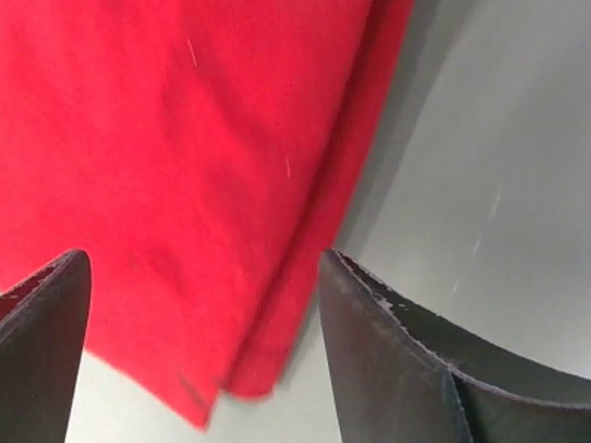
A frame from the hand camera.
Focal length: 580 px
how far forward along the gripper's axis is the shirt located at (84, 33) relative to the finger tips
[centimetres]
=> To be level with the shirt located at (84, 33), the gripper must still advance 8.2 cm.
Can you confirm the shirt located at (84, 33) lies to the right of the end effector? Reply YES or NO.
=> NO
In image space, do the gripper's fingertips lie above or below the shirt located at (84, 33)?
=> The gripper's fingertips appear below the shirt located at (84, 33) in the picture.
